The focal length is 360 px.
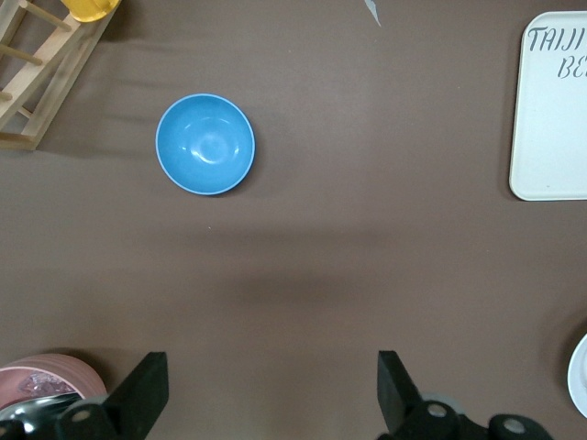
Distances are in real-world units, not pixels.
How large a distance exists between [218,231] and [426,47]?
411 mm

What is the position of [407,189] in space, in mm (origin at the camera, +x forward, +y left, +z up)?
(546, -171, 53)

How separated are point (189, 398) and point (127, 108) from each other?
1.590ft

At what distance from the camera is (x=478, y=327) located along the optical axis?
58.8 centimetres

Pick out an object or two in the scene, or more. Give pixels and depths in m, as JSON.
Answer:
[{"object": "blue bowl", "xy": [204, 145], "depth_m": 0.522}, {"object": "pink bowl", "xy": [40, 367], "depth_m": 0.525}]

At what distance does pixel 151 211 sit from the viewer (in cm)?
55.0

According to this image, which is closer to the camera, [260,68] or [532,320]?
[260,68]

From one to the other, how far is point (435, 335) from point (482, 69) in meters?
0.422

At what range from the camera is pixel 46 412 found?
0.555 meters

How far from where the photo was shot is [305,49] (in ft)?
1.669

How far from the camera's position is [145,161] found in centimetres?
53.7

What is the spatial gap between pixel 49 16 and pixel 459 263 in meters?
0.665

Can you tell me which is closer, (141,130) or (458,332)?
(141,130)

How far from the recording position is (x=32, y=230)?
1.823 feet

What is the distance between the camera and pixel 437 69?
514 millimetres

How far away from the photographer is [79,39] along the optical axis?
0.491 meters

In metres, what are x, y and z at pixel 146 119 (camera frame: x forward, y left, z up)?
(0.526, 0.224, 0.155)

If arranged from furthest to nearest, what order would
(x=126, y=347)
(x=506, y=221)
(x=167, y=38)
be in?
(x=126, y=347)
(x=506, y=221)
(x=167, y=38)
